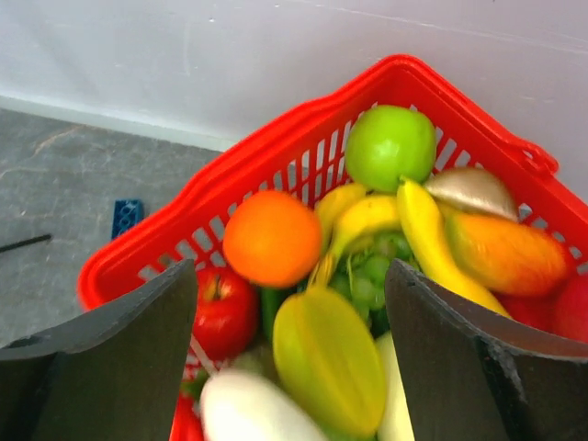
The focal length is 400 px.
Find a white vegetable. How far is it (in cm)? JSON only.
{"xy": [252, 412], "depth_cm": 22.3}
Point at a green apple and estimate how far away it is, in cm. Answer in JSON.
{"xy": [390, 145], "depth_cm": 31.8}
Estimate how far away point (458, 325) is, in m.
0.084
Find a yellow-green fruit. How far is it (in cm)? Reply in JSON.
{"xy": [328, 358], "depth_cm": 24.5}
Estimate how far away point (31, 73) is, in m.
0.556
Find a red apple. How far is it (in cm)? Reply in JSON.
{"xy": [225, 310], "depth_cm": 31.4}
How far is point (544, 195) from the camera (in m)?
0.301
